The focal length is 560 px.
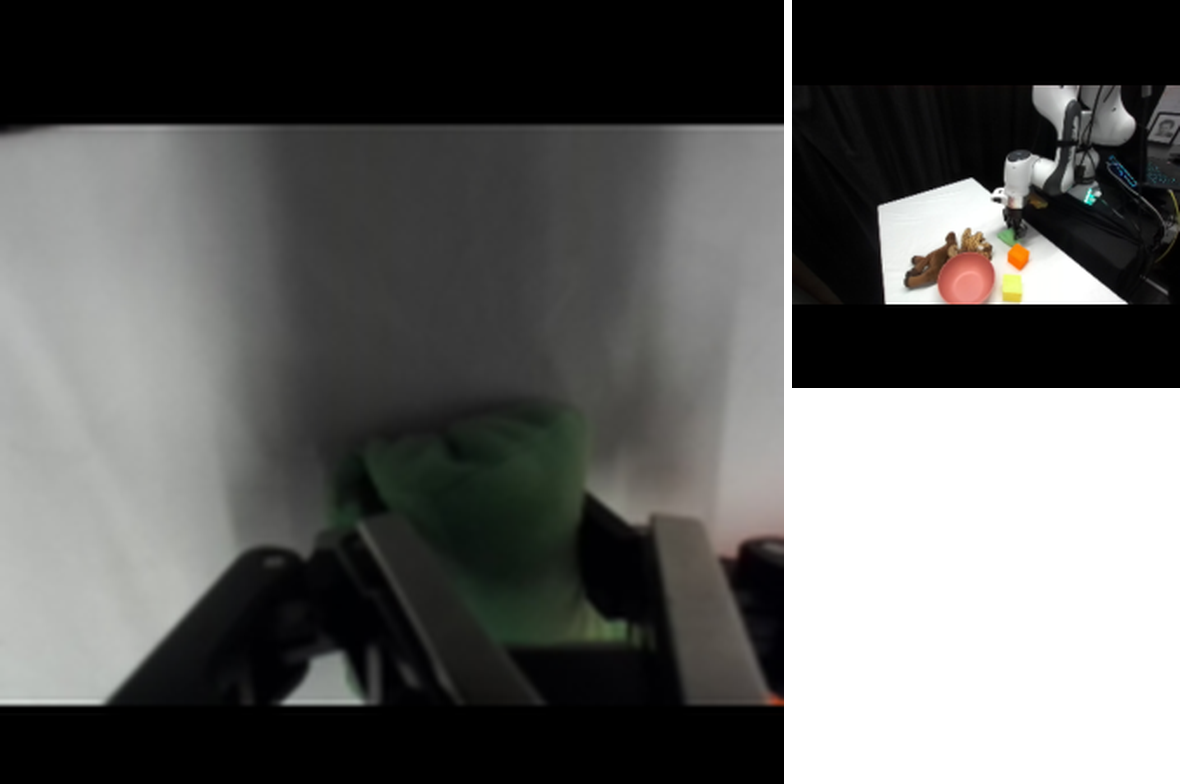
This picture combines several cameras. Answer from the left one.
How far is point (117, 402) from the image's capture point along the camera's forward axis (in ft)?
0.515

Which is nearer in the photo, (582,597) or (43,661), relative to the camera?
(582,597)

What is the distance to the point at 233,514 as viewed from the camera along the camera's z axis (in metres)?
0.167

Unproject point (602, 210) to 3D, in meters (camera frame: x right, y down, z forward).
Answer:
(0.055, -0.048, 0.152)

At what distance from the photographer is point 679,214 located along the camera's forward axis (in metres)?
0.153

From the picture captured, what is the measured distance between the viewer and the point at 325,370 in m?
0.158

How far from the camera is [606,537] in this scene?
0.417 ft

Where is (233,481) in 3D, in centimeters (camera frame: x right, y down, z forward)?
(-4.8, 2.7, 16.4)

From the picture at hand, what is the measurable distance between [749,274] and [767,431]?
0.153 ft

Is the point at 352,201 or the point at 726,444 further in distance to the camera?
the point at 726,444

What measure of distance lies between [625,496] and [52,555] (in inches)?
7.01

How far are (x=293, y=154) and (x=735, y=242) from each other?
0.119m

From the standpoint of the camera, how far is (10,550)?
166mm

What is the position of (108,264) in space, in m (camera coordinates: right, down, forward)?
(-0.077, -0.034, 0.148)

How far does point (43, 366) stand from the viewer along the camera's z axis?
0.154m

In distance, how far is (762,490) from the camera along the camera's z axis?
6.83 inches

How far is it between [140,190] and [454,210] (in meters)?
0.082

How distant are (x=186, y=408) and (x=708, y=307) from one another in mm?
149

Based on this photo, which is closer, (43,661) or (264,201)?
(264,201)

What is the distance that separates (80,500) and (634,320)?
17.0cm

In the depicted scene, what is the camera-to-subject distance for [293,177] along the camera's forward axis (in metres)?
0.146
